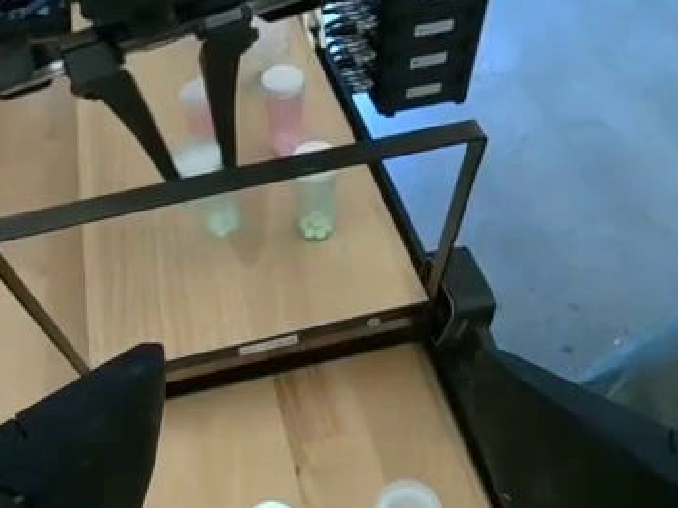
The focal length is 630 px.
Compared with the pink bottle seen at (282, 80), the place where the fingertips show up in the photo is lower.
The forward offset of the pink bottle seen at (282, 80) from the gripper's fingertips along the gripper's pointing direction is 31.8 cm.
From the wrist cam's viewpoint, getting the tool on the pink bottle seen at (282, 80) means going up.
